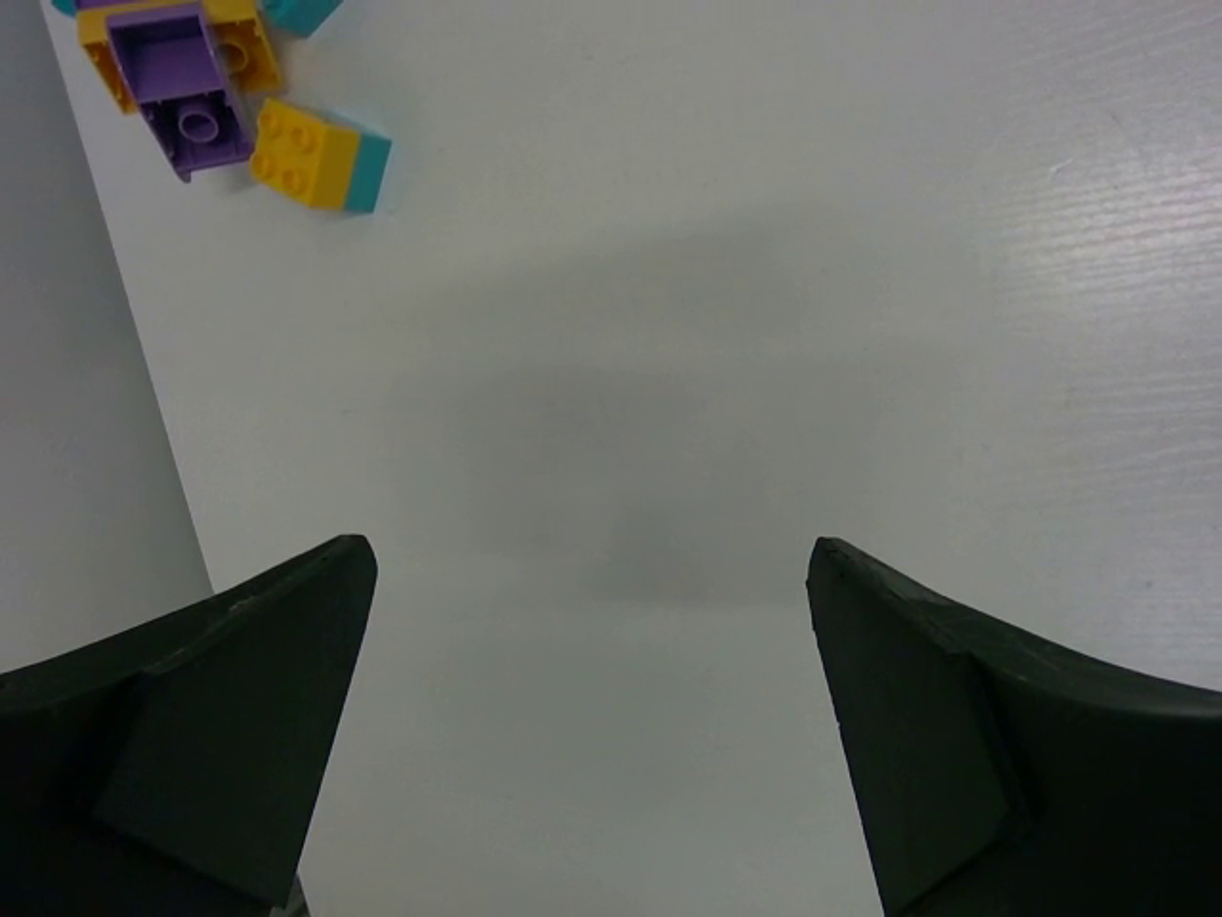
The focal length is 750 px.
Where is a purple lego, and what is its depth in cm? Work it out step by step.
Location: (172, 67)
Edges: (138, 104), (224, 69)
Apparent span = √((224 − 138)² + (104 − 69)²) = 93 px
Actual span ≈ 3.3 cm
Depth = focal length × actual span ÷ apparent span = 750 × 3.3 ÷ 93 = 26.6 cm
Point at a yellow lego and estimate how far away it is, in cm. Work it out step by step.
Location: (302, 157)
Edges: (258, 139), (350, 175)
Apparent span = √((350 − 258)² + (175 − 139)²) = 99 px
Actual span ≈ 3.6 cm
Depth = focal length × actual span ÷ apparent span = 750 × 3.6 ÷ 99 = 27.3 cm
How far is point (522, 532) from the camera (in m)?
0.33
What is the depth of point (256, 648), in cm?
10.3
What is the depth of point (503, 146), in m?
0.29
